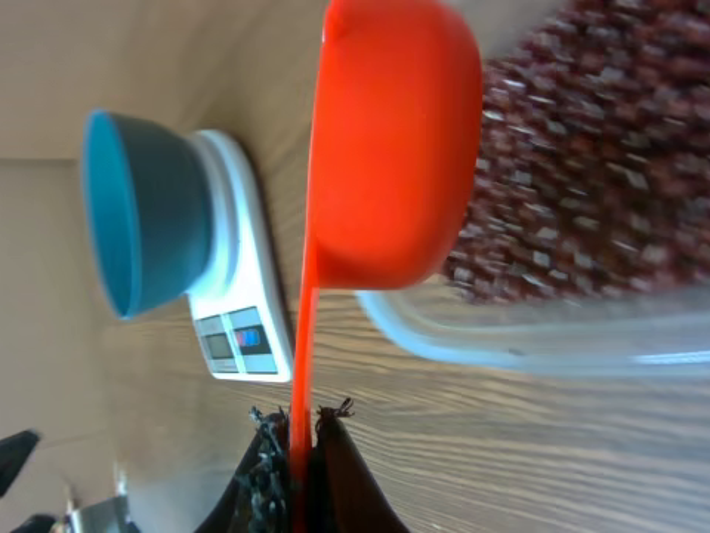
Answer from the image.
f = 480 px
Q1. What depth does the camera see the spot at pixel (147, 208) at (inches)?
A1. Approximately 12.2 in.

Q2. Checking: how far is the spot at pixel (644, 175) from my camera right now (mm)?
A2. Approximately 143 mm.

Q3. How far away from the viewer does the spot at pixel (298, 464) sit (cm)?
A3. Approximately 7.1 cm.

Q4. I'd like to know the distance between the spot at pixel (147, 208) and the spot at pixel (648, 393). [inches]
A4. Approximately 11.3 in.

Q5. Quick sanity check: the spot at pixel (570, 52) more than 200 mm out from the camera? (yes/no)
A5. No.

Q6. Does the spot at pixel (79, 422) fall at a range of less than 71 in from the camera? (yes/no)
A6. Yes.

